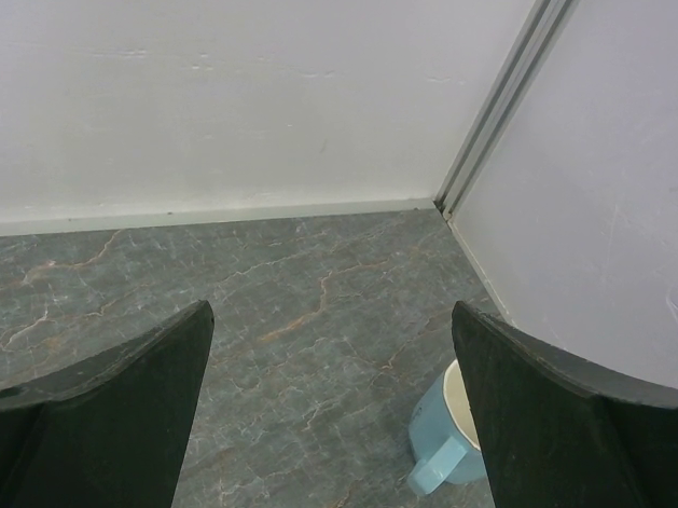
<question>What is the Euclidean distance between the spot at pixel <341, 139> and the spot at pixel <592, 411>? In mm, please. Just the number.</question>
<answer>481</answer>
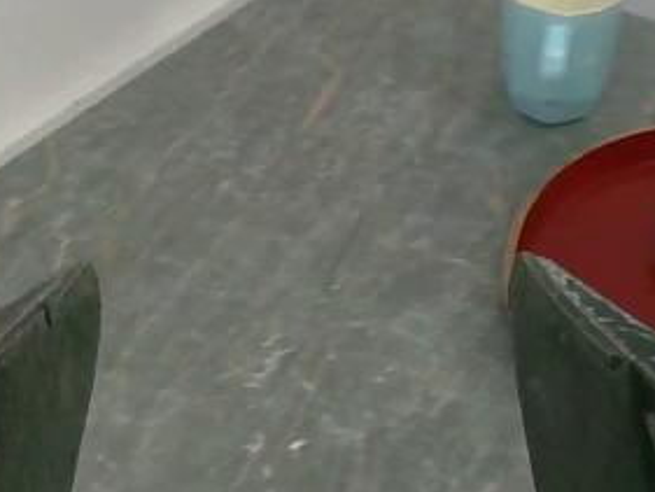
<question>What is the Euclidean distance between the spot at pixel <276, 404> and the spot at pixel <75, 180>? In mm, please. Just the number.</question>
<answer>262</answer>
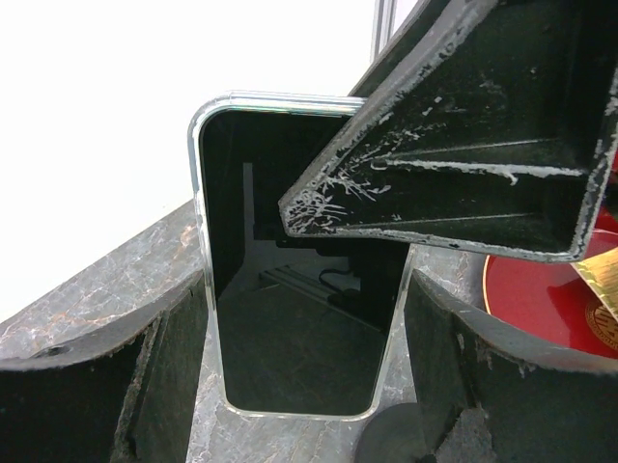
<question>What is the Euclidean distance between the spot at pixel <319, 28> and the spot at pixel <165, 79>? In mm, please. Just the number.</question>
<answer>283</answer>
